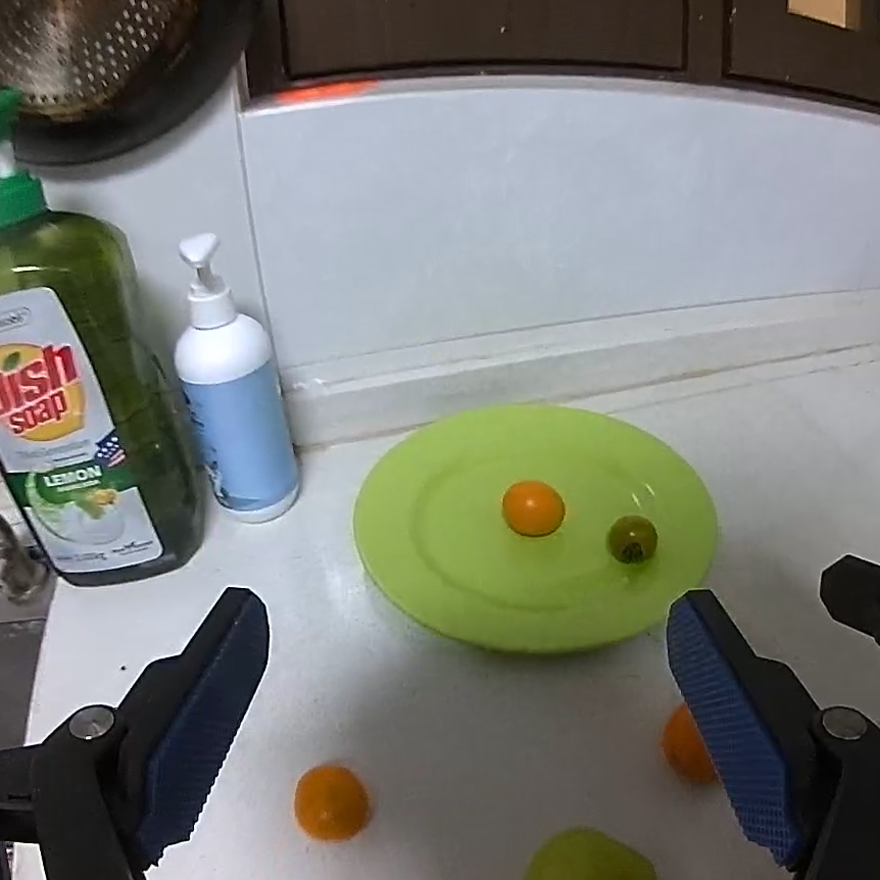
Prompt: Work out how far the green dish soap bottle at pixel column 68, row 395 is from the green plate at pixel column 437, row 547. Measure in centimeters. No need to be exact.
Response: Roughly 23 centimeters

Prompt: Compute the depth of the green dish soap bottle at pixel column 68, row 395 in camera coordinates. Measure in centimeters. No need to be exact.
Response: Roughly 28 centimeters

